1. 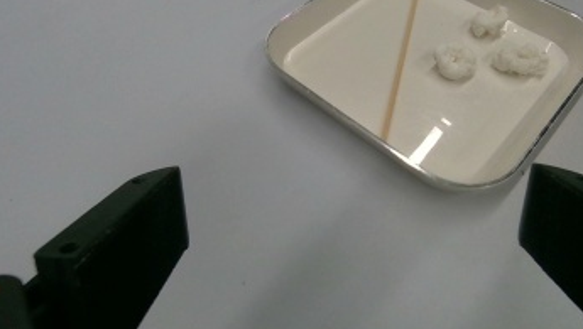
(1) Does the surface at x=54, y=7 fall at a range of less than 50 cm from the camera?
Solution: yes
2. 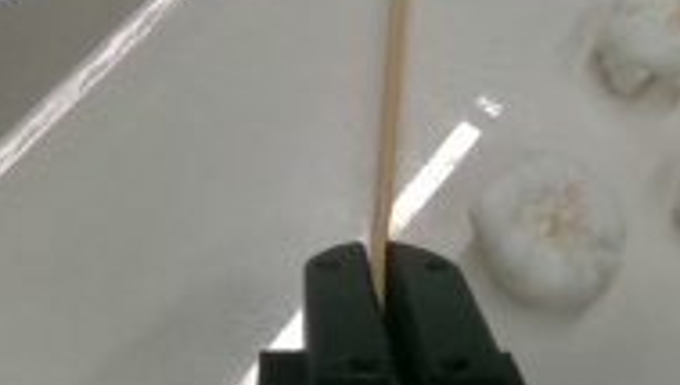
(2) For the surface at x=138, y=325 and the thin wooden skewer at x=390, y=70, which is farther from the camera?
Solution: the thin wooden skewer at x=390, y=70
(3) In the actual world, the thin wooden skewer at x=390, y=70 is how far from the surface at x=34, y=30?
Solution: 6.1 cm
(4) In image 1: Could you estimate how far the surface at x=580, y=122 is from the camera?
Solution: 18.7 cm
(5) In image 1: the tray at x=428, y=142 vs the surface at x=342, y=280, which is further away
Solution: the tray at x=428, y=142
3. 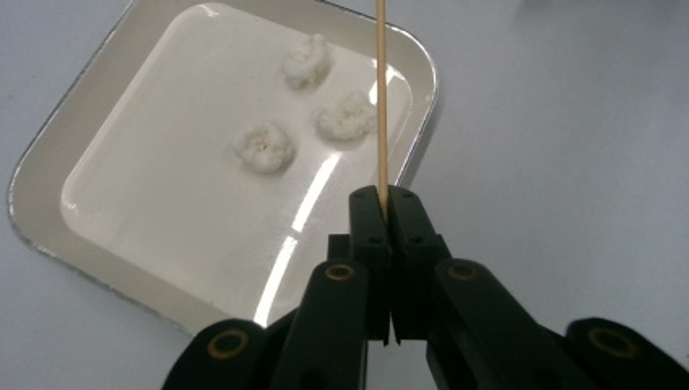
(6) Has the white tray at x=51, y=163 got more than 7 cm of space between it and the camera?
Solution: yes
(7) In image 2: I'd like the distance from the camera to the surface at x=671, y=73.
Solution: 13.6 cm
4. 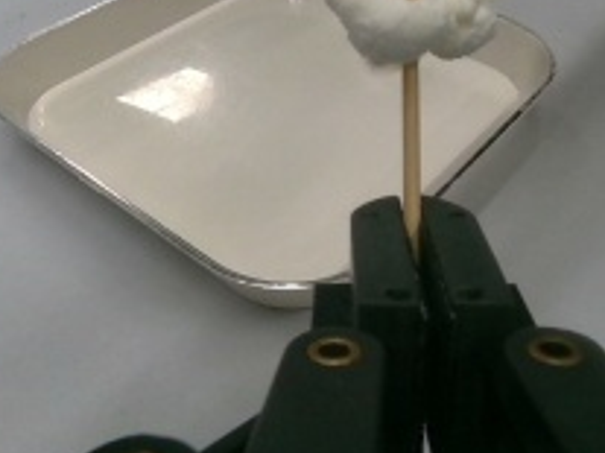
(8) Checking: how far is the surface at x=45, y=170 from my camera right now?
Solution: 20.5 cm
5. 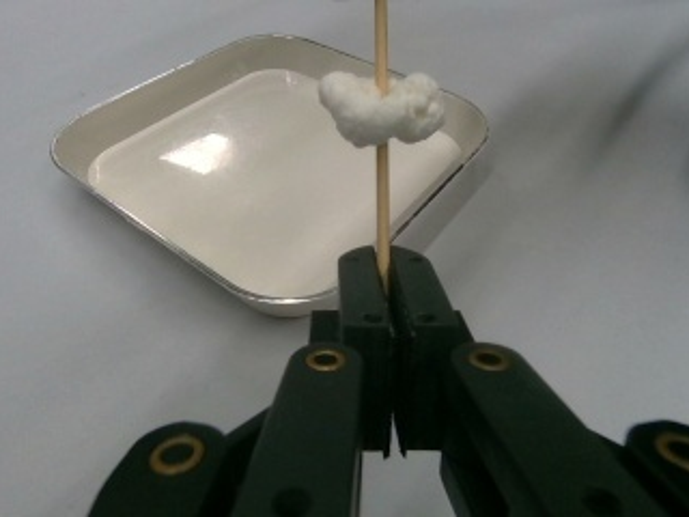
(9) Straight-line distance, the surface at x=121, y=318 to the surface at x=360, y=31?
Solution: 25.5 cm
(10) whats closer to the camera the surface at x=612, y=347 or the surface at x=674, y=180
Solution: the surface at x=612, y=347
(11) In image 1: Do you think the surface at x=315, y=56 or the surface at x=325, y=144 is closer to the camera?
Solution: the surface at x=325, y=144
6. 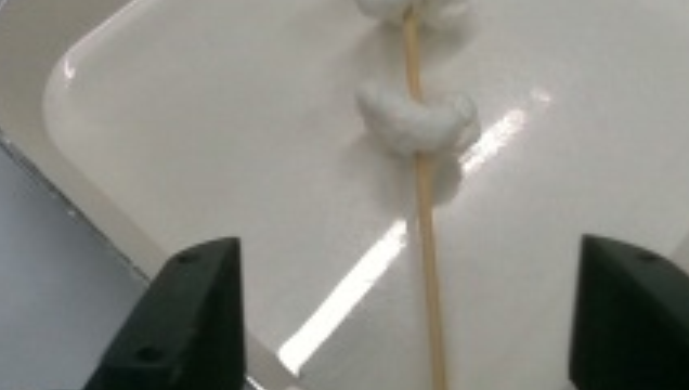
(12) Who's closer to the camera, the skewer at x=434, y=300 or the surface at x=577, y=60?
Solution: the skewer at x=434, y=300
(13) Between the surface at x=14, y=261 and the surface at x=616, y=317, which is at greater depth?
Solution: the surface at x=14, y=261
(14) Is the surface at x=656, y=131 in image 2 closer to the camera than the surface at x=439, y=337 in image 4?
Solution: no
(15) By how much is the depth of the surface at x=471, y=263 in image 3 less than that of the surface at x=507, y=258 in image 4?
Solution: 10.4 cm
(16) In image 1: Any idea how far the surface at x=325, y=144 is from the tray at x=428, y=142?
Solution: 5.3 cm
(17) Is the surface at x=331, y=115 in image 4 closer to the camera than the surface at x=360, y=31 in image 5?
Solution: yes
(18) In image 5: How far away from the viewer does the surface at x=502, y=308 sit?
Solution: 16.8 cm
